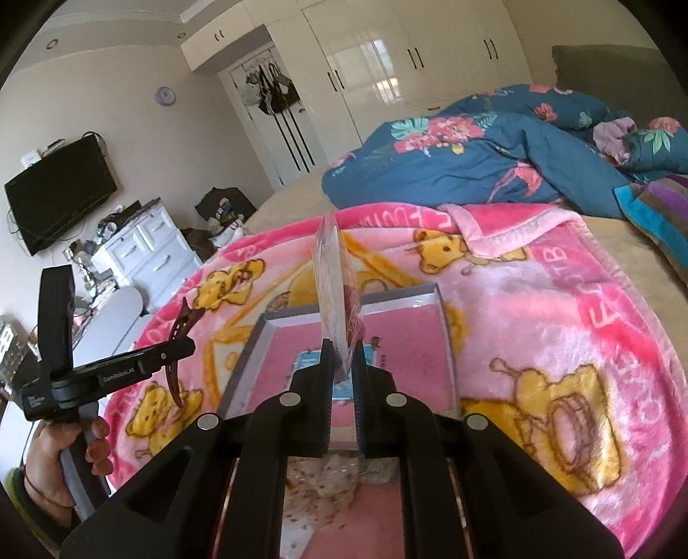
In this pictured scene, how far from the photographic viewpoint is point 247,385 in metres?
0.37

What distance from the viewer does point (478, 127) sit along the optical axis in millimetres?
435

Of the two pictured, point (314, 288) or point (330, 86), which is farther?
point (330, 86)

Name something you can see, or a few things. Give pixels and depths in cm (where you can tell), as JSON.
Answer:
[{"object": "clear plastic packet", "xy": [336, 301]}, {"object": "wall TV", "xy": [60, 194]}, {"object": "white dresser", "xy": [147, 253], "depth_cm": 122.2}]

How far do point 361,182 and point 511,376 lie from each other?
0.55 meters

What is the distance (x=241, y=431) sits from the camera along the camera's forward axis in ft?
0.22

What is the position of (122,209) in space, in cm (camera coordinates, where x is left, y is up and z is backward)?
(135.2, 44.9, -115.7)

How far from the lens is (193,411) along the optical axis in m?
0.36

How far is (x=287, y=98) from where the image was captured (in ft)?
8.40

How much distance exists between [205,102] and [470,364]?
10.706 feet

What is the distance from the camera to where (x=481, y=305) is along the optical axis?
0.33m

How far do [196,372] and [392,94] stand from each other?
260.5 cm

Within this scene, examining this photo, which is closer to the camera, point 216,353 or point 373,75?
point 216,353

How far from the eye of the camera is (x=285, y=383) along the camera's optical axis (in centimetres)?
35.8

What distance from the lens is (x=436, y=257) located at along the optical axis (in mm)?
447

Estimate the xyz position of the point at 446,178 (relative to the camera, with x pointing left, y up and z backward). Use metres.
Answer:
(-0.219, 0.218, -0.491)

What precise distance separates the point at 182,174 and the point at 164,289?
1.22m

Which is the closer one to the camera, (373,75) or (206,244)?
(206,244)
